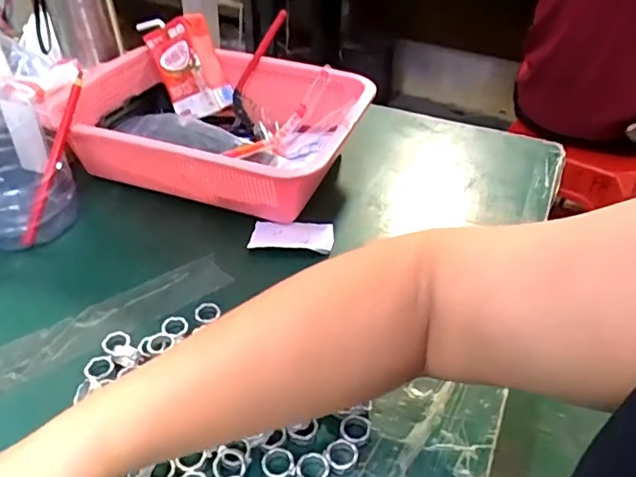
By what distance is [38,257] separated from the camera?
49.6 cm

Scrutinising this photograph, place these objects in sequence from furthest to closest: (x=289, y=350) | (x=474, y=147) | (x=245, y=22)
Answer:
(x=245, y=22) → (x=474, y=147) → (x=289, y=350)

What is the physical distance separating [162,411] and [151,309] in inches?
7.48

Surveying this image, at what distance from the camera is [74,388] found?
15.11 inches

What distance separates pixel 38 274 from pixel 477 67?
6.483 ft

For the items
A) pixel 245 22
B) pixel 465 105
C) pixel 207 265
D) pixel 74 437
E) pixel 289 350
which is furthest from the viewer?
pixel 465 105

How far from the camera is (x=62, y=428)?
10.62 inches

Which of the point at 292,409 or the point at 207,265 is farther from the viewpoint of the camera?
the point at 207,265

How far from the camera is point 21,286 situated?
0.47 metres

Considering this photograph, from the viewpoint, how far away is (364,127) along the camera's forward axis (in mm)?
700

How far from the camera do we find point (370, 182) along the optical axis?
603mm

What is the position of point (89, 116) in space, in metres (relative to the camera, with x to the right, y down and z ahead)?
(-0.253, -0.135, 0.610)

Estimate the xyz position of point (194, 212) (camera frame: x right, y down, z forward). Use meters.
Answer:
(-0.122, -0.025, 0.544)

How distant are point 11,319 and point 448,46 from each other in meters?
1.88

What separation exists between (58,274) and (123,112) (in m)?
0.22

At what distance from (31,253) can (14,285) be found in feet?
0.13

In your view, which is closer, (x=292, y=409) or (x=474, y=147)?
(x=292, y=409)

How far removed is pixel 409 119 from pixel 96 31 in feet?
1.27

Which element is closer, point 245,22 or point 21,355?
point 21,355

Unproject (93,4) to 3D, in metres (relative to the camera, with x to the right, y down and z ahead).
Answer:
(-0.252, -0.261, 0.617)

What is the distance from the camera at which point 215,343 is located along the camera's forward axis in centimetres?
29.6

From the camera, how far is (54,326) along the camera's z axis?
1.418 feet

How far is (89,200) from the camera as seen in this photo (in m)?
0.55
